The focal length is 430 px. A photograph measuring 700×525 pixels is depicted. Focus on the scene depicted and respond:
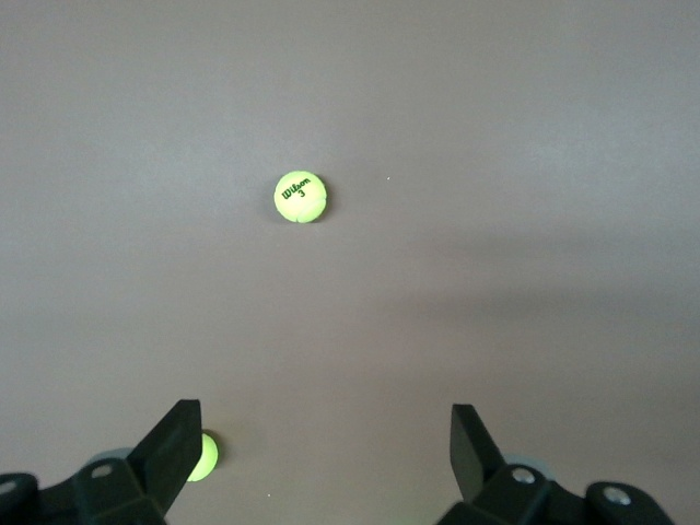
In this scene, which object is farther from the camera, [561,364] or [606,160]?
[561,364]

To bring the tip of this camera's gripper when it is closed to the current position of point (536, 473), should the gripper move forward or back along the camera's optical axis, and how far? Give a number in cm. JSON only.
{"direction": "back", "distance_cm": 5.5}

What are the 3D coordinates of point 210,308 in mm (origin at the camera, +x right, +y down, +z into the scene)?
(-212, 62, 630)

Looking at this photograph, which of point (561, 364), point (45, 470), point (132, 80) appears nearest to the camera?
point (132, 80)

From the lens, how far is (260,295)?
0.625 meters

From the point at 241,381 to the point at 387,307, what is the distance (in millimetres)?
250

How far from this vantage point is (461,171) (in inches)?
23.34

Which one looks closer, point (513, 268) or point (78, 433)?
point (513, 268)

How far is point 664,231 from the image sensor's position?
600 mm

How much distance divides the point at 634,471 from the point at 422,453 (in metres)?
0.332

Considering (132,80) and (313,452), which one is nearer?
(132,80)

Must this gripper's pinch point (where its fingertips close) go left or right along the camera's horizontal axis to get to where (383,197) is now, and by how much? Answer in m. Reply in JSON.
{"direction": "right", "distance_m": 0.053}

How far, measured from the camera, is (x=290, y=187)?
1.787ft

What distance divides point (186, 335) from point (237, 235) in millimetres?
172

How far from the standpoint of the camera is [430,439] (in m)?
0.654

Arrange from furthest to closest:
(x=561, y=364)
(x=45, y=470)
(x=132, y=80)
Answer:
(x=45, y=470) → (x=561, y=364) → (x=132, y=80)

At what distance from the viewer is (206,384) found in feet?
2.125

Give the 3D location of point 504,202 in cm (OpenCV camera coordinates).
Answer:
(21.4, -9.1, 59.8)

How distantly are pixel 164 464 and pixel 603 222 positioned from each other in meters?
0.641

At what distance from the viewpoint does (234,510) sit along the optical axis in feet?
2.234

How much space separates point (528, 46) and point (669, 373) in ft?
1.706

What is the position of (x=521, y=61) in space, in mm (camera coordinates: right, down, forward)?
(227, -278, 570)

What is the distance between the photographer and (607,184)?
23.30 inches

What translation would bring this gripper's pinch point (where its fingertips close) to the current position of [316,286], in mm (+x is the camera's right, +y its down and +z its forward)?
(-43, -35, 457)

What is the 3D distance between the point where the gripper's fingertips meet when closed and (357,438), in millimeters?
532

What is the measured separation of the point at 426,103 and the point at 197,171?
1.095 ft

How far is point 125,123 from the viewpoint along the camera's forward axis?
59.2cm
